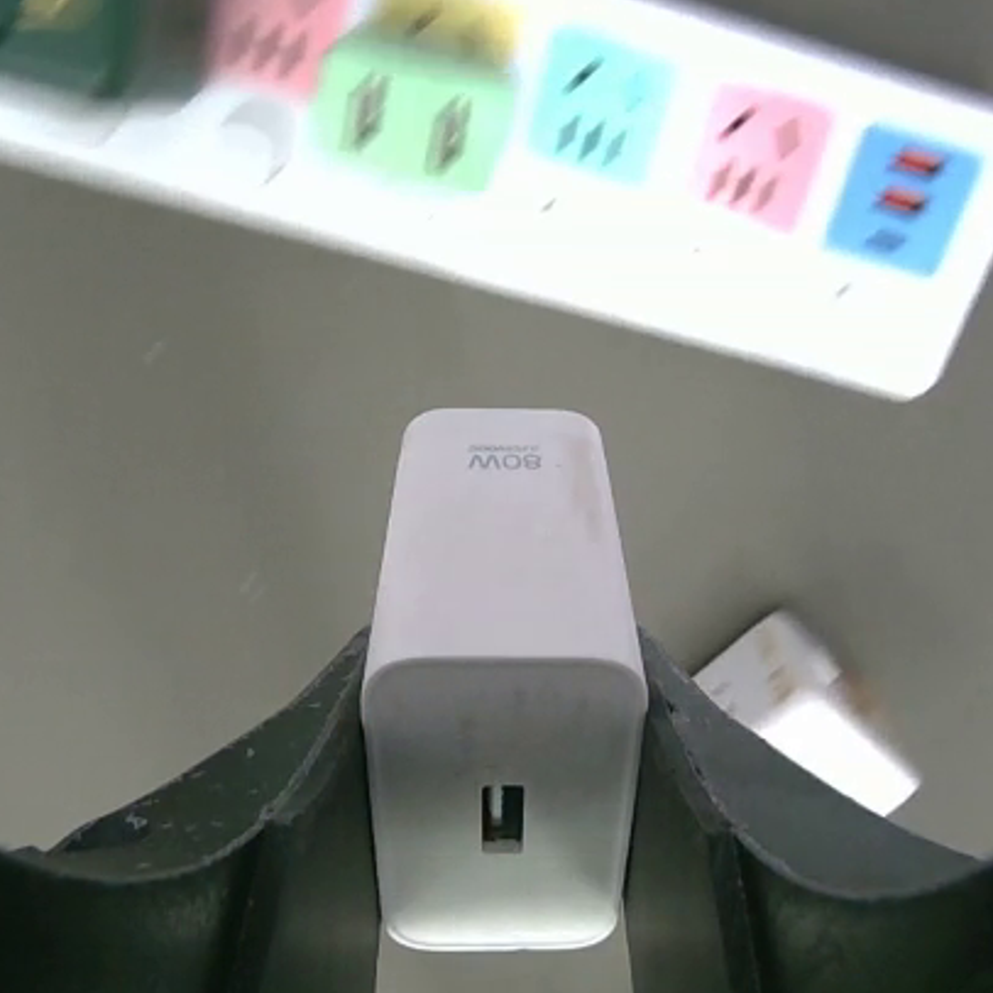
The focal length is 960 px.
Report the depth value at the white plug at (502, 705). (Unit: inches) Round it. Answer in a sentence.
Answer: In this image, the depth of the white plug at (502, 705) is roughly 4 in.
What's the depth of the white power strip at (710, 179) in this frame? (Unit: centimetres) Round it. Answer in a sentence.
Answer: The depth of the white power strip at (710, 179) is 25 cm.
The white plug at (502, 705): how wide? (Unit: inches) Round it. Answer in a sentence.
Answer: The breadth of the white plug at (502, 705) is about 1 in.
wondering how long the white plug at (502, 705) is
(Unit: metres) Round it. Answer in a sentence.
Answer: The true length of the white plug at (502, 705), not its pixel size, is 0.07 m.
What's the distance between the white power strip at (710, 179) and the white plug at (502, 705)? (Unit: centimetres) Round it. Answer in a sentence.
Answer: The white plug at (502, 705) lies at a distance from the white power strip at (710, 179) of about 19 cm.
